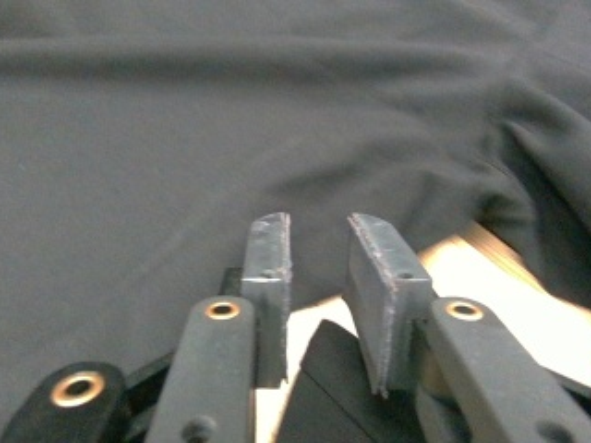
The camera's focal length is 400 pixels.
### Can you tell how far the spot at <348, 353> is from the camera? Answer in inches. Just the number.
3.7

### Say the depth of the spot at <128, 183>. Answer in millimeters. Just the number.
156

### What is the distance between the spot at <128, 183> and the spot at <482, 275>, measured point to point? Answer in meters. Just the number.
0.130

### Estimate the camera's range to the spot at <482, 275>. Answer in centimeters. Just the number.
11.9

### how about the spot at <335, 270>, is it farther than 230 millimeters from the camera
Nope.

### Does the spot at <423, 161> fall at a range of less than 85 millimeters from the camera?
Nope.

